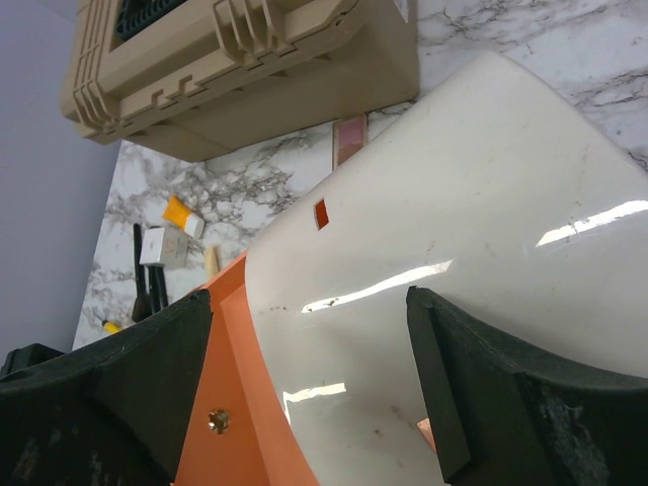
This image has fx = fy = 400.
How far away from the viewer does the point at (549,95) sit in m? 0.142 m
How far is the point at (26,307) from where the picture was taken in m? 0.784 m
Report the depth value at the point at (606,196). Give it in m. 0.125 m
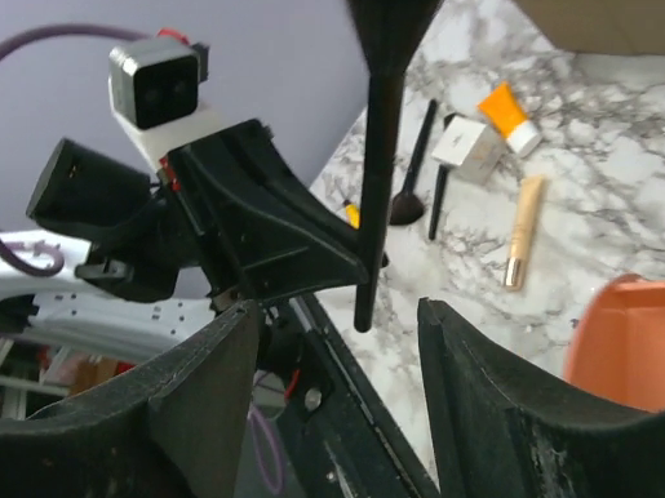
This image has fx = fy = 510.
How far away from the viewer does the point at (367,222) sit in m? 0.236 m
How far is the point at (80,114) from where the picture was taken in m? 0.728 m
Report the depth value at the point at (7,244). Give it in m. 0.464 m
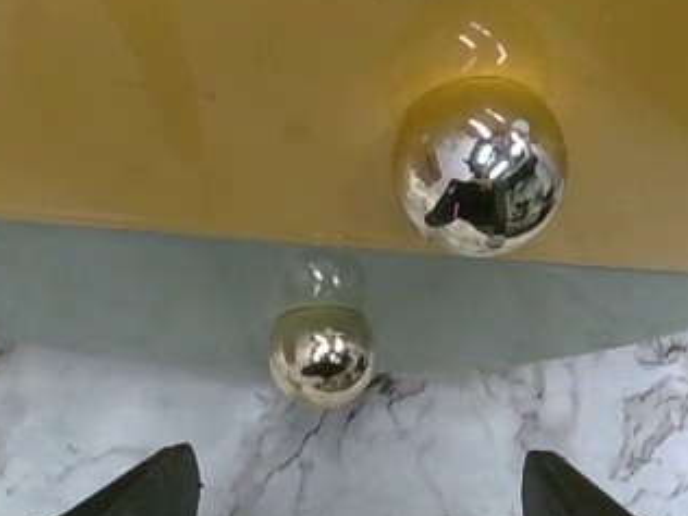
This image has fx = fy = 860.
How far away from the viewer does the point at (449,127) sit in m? 0.105 m
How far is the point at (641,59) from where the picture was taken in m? 0.108 m
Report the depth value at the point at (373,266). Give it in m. 0.158 m
